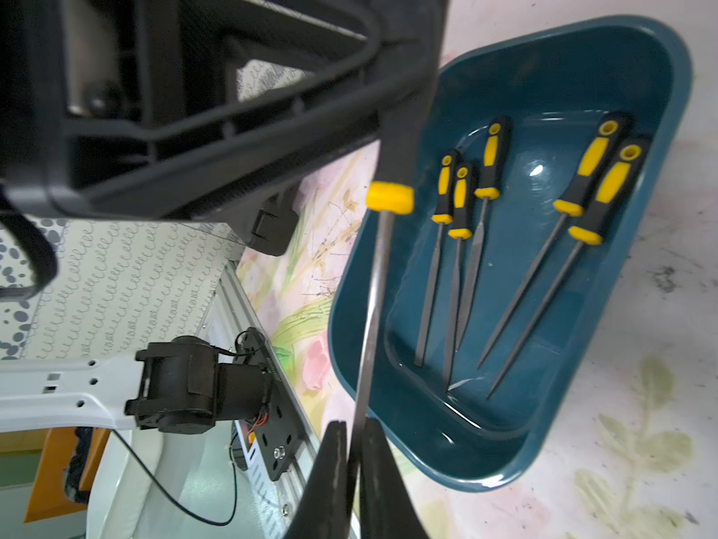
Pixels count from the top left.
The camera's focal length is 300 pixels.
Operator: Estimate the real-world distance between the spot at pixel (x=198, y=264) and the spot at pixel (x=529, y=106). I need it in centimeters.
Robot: It comes to 59.8 centimeters.
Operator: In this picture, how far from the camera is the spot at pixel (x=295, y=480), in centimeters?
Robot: Somewhere near 33.1 centimeters.
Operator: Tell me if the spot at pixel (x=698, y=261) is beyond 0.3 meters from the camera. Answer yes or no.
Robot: no
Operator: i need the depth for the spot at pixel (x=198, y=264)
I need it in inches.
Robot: Depth: 23.7 inches.
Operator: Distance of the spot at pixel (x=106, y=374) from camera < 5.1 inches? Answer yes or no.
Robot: no
